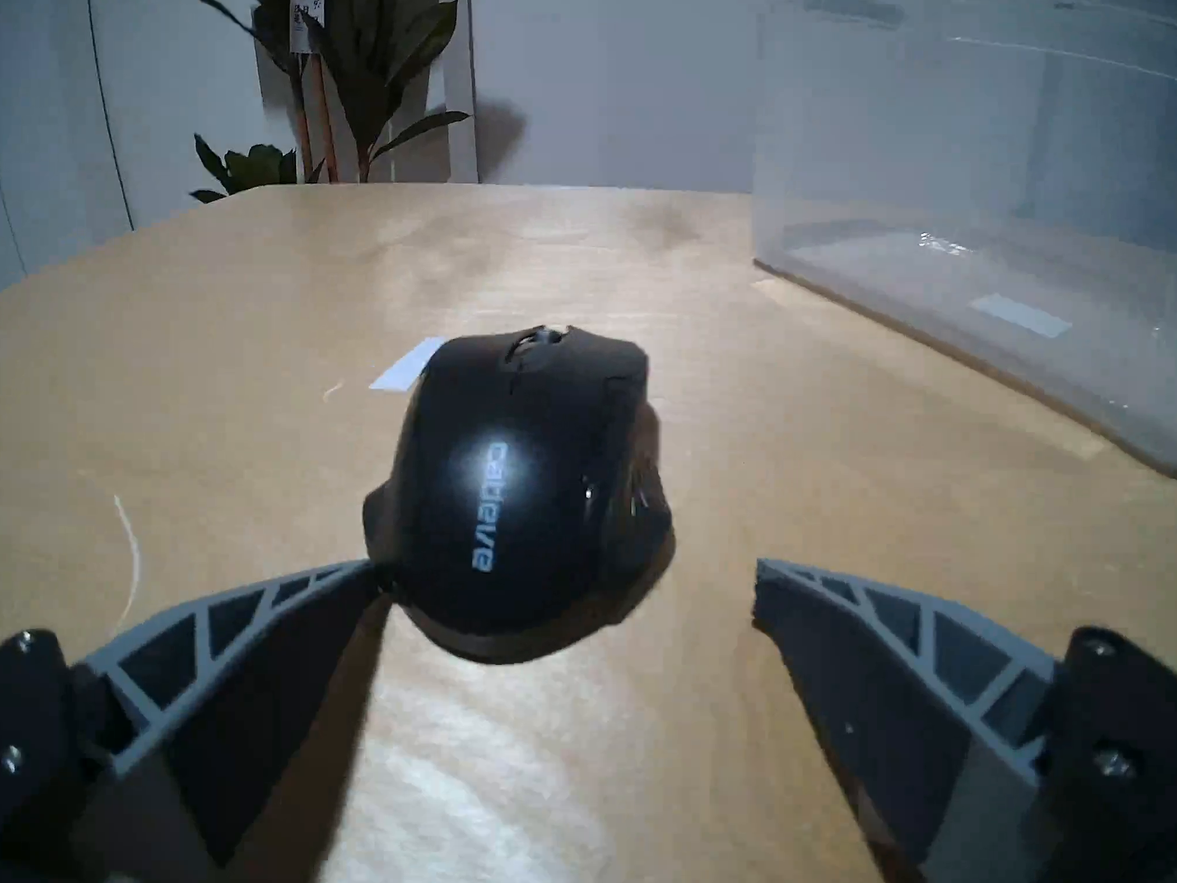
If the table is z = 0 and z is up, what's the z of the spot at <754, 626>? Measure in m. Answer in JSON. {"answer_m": 0.00}
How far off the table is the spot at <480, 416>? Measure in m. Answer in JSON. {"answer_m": 0.04}
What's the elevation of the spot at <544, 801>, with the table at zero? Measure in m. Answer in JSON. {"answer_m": 0.00}
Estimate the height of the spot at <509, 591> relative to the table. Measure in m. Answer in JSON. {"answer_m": 0.02}
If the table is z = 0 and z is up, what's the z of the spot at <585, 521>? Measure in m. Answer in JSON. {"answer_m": 0.03}
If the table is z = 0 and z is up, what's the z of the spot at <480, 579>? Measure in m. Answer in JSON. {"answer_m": 0.02}
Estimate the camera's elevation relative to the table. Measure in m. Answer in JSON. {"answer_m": 0.10}
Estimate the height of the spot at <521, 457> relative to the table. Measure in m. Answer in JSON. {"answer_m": 0.04}
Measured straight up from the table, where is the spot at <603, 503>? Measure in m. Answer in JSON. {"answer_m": 0.03}
